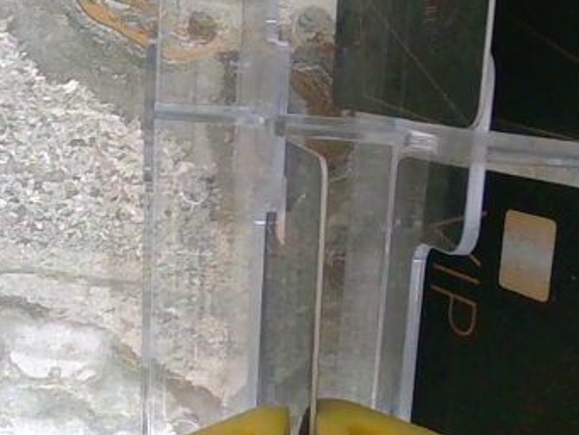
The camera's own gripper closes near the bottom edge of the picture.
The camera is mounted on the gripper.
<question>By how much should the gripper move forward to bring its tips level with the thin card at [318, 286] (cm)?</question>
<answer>around 6.0 centimeters</answer>
